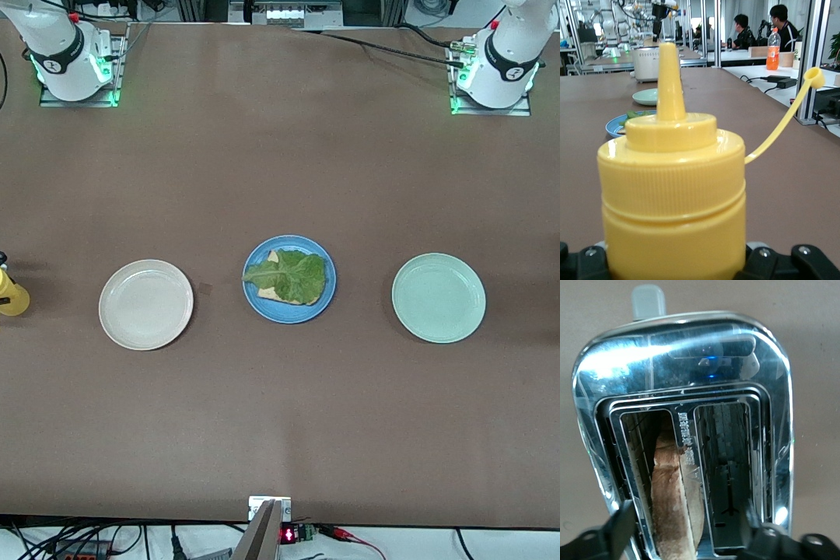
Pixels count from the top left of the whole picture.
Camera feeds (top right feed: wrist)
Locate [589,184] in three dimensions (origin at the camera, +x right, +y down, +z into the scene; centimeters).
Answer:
(-20.0, 8.0, 43.2)

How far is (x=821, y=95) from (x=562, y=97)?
1.046 metres

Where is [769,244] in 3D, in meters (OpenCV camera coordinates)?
(0.087, 0.130, 0.292)

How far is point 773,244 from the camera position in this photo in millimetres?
291

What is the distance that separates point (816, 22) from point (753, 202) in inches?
19.35

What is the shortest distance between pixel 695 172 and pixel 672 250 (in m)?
0.026

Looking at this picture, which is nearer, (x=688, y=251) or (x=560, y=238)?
(x=688, y=251)

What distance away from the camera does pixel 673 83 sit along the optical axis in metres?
0.087

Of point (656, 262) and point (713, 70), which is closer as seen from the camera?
point (656, 262)

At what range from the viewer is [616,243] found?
83mm

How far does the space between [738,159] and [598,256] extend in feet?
0.257

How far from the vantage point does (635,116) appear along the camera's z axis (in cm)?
65.8

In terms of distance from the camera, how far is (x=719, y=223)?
3.13 inches

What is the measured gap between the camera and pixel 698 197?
7.6cm

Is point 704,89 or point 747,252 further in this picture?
point 704,89

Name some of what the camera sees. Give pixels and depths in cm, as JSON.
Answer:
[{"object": "bottle", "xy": [673, 202], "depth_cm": 7.4}]

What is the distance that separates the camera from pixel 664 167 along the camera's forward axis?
0.236ft

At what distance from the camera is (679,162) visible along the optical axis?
72mm
